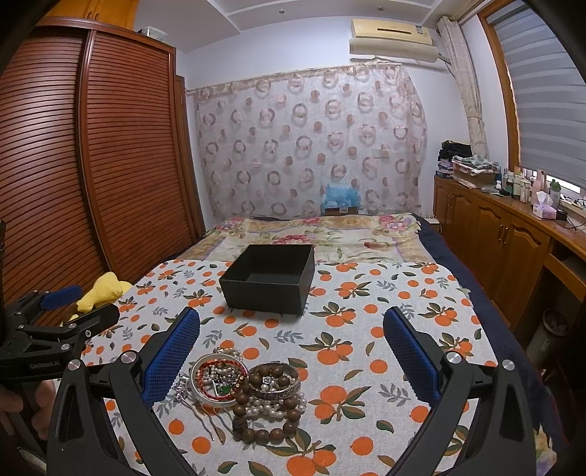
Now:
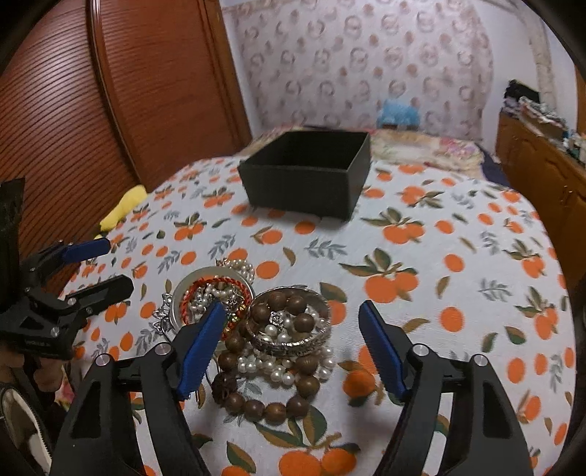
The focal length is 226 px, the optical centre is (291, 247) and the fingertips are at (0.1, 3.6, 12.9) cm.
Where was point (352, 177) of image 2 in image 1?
[302, 285]
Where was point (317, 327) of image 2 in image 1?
[291, 383]
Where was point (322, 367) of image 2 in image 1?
[299, 404]
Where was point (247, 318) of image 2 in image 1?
[247, 383]
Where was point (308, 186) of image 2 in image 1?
[271, 295]
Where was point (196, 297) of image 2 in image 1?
[204, 374]
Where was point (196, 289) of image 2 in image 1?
[204, 369]
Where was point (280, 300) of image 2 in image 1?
[266, 370]
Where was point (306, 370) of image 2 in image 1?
[290, 406]
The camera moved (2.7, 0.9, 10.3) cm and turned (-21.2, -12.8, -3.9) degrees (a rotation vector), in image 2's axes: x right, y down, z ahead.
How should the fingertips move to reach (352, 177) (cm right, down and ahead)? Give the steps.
Match in image 1: (302, 285)
Lens distortion: too large to triangulate
Depth by eye: about 20.2 cm
Right of the camera: about 5.7 cm
Down from the camera: about -6.6 cm
Offset = (right, down, depth) - fingertips = (5.7, -6.6, 20.2) - (0.1, 3.6, 12.9) = (5.6, -10.2, 7.3) cm
Between the fingers? no
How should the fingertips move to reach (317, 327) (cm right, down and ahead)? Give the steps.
Match in image 1: (291, 383)
Lens distortion: too large to triangulate
Depth by eye: about 13.6 cm
Right of the camera: about 1.6 cm
Down from the camera: about 5.1 cm
Offset = (right, down, depth) - fingertips = (1.6, 5.1, 13.6) - (0.1, 3.6, 12.9) = (1.5, 1.5, 0.7) cm
Between the fingers? maybe
